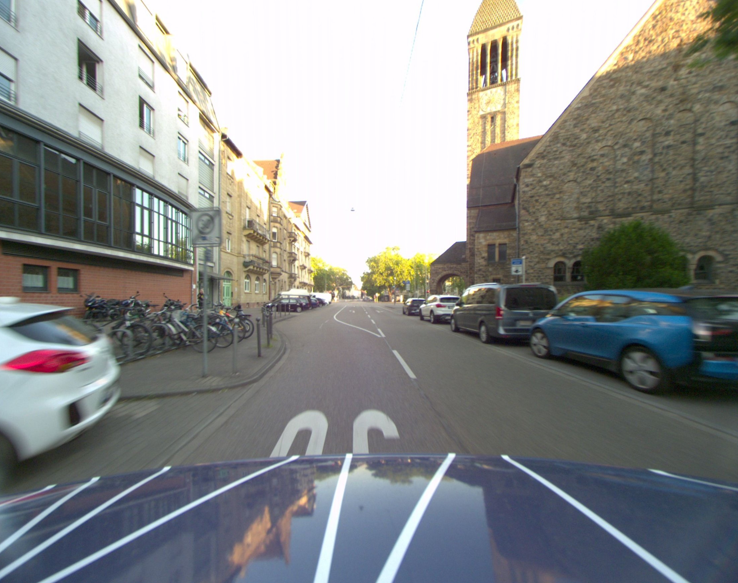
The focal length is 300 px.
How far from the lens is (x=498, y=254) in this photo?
983 inches

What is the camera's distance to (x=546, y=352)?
703 cm

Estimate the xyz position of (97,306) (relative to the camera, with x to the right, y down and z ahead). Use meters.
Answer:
(-11.86, 0.65, 12.37)

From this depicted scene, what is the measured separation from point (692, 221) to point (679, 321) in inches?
825

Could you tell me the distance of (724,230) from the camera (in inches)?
728

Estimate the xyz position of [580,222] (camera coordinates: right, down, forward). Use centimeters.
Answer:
(1366, -444, 2098)

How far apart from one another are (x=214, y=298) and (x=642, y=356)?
2695 centimetres

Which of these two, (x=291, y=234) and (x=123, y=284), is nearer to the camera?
(x=123, y=284)

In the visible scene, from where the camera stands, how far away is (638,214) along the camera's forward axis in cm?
1990

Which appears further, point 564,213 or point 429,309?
point 564,213

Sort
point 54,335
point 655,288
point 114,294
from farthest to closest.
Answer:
point 655,288
point 114,294
point 54,335

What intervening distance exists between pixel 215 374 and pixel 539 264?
21940mm

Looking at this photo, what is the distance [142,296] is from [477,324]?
17.4 metres

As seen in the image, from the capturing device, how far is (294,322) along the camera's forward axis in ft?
65.6

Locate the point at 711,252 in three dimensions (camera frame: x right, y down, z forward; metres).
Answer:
(19.27, -2.17, 18.67)

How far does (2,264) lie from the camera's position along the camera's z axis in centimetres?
954

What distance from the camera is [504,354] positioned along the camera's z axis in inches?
332

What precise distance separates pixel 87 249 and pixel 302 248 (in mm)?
54802

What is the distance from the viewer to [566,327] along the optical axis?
639 cm

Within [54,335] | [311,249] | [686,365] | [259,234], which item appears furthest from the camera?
[311,249]

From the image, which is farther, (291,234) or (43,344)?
(291,234)

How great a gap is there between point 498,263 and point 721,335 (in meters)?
21.8

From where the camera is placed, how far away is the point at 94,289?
42.9ft
